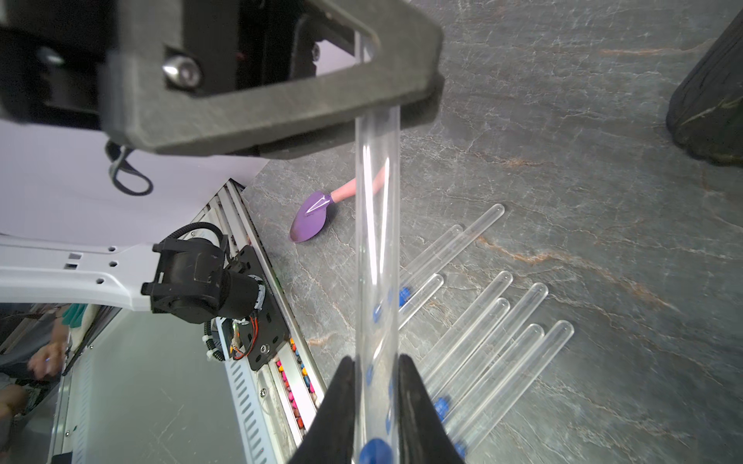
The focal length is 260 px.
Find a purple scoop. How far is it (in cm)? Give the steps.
Location: (308, 223)
Endpoints: (300, 241), (322, 191)
Apparent size = √((322 − 300)² + (241 − 191)²) = 55 px
True size ≈ 8.2 cm
Distance from the camera = focal length × true size ÷ apparent size = 260 × 8.2 ÷ 55 = 38.8 cm
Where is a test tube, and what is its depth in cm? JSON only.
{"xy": [486, 410], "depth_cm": 23.6}
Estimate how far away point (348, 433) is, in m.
0.068
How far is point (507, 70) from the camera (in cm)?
36.9
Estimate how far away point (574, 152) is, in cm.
28.6
